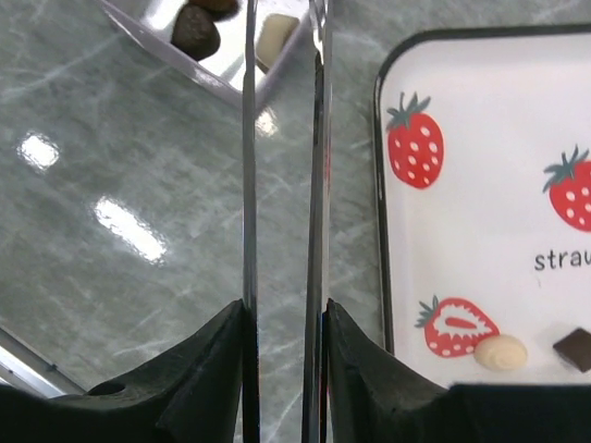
Question: From the jaws, how far left or right is the chocolate near 580,347?
Answer: 21.5 cm to the right

Question: From where this photo was taken, how far away is the chocolate near 580,347?
Answer: 31.8 cm

Question: Along the direction of approach, how far does the strawberry-printed tray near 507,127 lie ahead of the tips?
Answer: 18.4 cm

